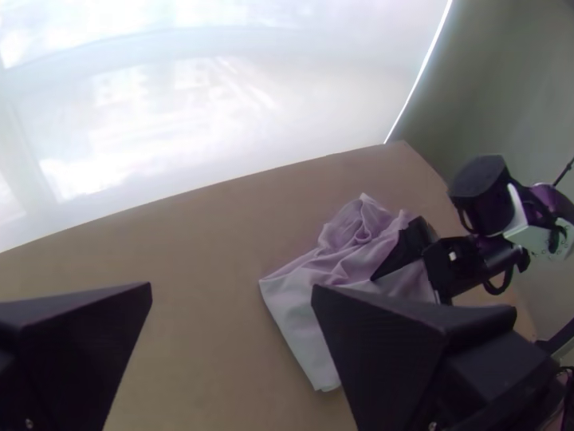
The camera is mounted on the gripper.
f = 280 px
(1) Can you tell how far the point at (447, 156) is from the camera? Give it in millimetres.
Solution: Roughly 1041 millimetres
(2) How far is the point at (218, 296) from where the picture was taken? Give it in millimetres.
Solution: Roughly 352 millimetres
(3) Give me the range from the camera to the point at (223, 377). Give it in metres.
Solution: Roughly 0.288 metres
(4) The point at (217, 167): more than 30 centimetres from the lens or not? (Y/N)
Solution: Y
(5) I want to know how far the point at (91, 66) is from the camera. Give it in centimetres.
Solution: Roughly 35.3 centimetres
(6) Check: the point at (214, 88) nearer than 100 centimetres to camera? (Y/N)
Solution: Y
